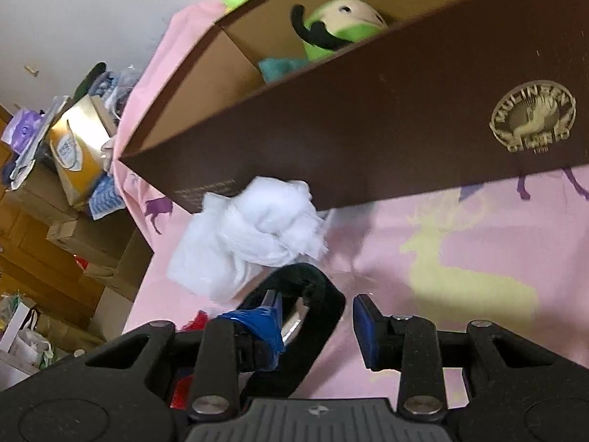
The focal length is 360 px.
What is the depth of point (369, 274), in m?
0.203
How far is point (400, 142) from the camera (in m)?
0.171
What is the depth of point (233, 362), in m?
0.071
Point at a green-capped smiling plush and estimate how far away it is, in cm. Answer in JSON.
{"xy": [343, 21], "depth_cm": 25.8}
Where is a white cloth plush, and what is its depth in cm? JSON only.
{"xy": [271, 224], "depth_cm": 19.7}
